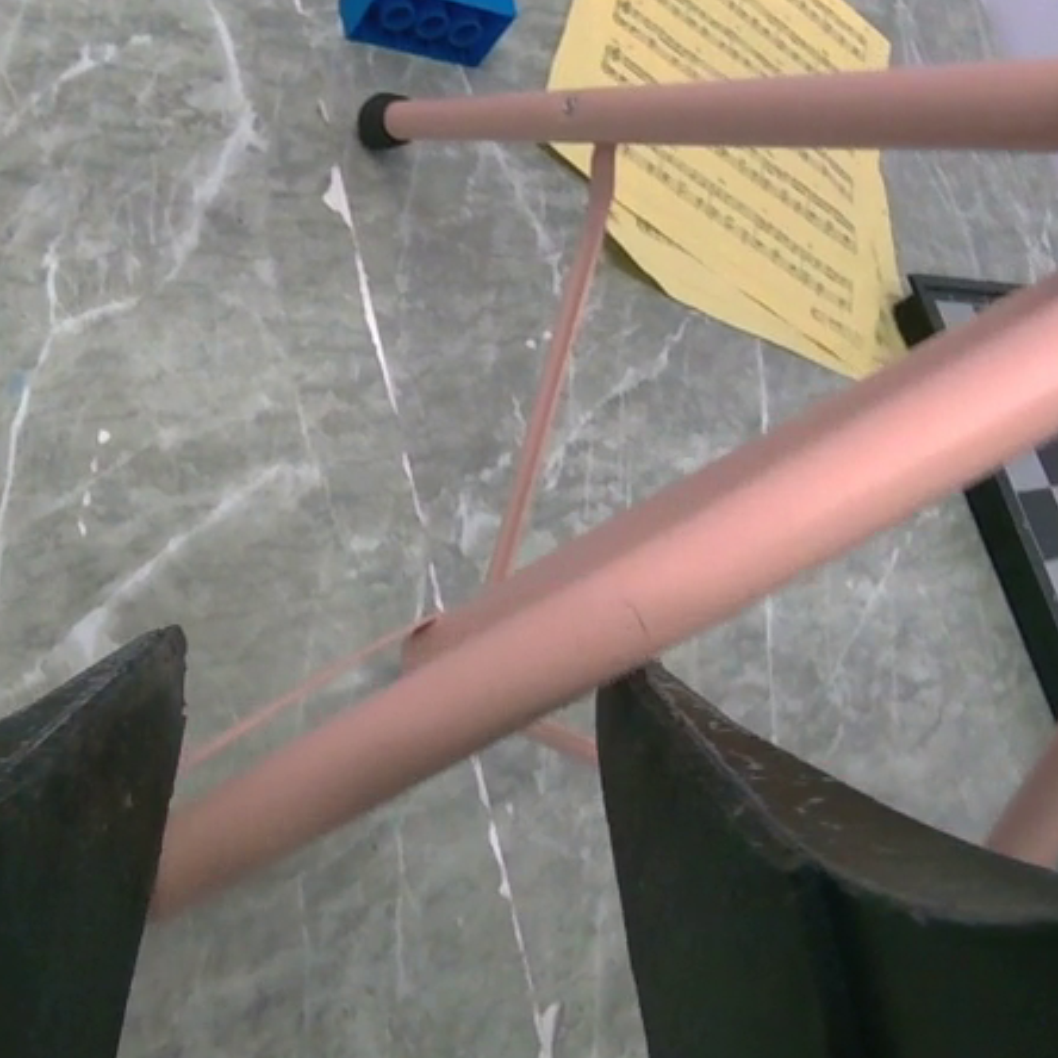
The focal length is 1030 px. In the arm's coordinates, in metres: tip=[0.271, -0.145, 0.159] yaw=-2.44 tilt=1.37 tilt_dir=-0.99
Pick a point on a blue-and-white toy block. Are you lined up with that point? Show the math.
Blue-and-white toy block: at (432, 8)
Going straight down, the gripper lands at: (119, 817)
Offset right in the image ≈ 0.069 m
Offset up in the image ≈ 0.311 m
Image right, in the arm's axes = (cos(yaw), sin(yaw)) = (cos(-2.44), sin(-2.44)) = (-0.764, -0.645)
Image up, in the arm's axes = (-sin(yaw), cos(yaw)) = (0.645, -0.764)
Move = offset right × image right + offset up × image up = 0.069 × (-0.764, -0.645) + 0.311 × (0.645, -0.764) = (0.148, -0.282) m
Goal = tip + move = (0.271, -0.145) + (0.148, -0.282) = (0.419, -0.427) m
Distance to move = √(0.148² + (-0.282)²) = 0.318 m
Lined up (within 0.02 m)? 0.318 ≥ 0.02, so no
